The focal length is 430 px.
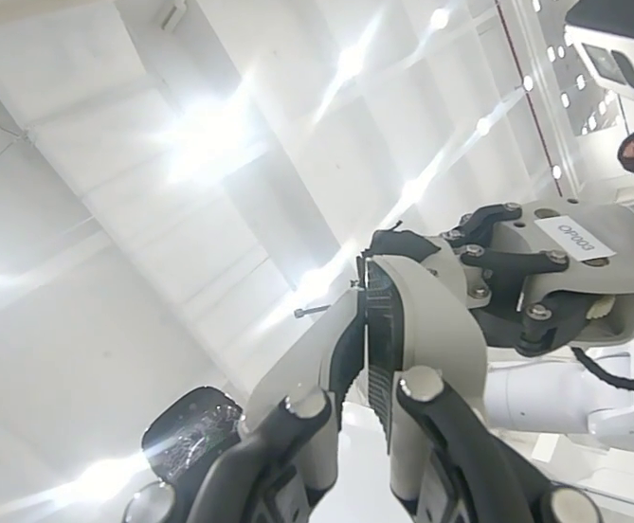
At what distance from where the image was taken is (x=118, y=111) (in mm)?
2881

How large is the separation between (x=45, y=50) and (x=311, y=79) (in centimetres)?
202.5

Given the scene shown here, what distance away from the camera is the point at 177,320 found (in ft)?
10.40

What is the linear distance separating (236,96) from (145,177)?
1008 mm

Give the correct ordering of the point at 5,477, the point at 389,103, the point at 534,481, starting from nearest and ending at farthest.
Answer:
1. the point at 534,481
2. the point at 5,477
3. the point at 389,103

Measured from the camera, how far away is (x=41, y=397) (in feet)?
8.89

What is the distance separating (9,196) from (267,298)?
1727mm

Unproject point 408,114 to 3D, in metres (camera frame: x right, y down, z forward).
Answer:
(1.067, -1.636, 4.717)

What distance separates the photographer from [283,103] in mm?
3702

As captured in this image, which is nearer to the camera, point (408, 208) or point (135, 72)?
point (135, 72)

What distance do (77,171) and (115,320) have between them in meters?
0.97

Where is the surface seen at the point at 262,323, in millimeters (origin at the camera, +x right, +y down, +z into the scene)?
(-405, 507, 3421)

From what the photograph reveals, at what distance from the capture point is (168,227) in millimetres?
3012

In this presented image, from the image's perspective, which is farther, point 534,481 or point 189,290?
point 189,290

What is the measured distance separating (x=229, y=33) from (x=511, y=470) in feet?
12.89

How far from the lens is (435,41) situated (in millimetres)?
5011

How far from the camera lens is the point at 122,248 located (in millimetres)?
2864

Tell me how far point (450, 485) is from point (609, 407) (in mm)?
454

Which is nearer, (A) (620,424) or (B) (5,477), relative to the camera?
(A) (620,424)

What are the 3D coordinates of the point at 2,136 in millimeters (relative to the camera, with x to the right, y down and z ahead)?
(-1831, -724, 2791)

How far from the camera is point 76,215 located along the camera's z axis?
9.558 feet

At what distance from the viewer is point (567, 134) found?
20.400ft

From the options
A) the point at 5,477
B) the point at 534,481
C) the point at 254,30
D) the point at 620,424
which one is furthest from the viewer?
the point at 254,30
